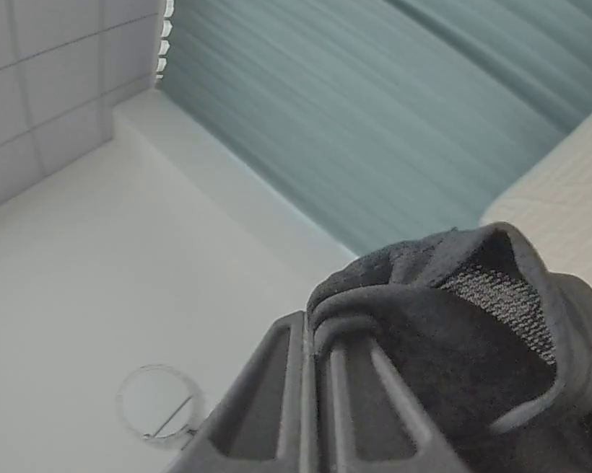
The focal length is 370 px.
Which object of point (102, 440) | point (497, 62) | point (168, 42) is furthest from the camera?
point (168, 42)

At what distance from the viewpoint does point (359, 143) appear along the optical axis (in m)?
2.261

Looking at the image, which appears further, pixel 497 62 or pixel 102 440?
pixel 102 440

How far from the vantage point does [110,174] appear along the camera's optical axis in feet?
9.628

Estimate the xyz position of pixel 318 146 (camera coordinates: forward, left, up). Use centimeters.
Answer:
(245.5, -15.3, 59.7)

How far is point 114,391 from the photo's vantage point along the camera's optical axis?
91.86 inches

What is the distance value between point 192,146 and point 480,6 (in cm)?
232.3

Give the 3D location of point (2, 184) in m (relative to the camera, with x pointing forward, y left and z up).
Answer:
(2.431, 2.237, 0.251)

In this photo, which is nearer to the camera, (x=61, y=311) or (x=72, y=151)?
(x=61, y=311)

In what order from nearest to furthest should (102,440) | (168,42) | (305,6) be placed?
1. (305,6)
2. (102,440)
3. (168,42)

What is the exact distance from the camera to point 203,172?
2850 millimetres

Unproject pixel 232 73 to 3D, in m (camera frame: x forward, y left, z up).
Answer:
(2.446, 0.459, 1.125)

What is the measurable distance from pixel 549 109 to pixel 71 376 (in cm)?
315.8

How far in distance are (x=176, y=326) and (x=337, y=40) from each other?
7.072ft

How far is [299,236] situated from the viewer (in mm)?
2875

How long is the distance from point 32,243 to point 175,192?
1.177 meters

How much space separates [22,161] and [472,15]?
10.244ft

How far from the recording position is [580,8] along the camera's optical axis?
1.115m

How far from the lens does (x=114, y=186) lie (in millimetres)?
2900

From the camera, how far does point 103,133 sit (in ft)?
9.797

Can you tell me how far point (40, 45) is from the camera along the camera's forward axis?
71.49 inches

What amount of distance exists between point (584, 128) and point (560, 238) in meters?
0.531

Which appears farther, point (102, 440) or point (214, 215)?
point (214, 215)
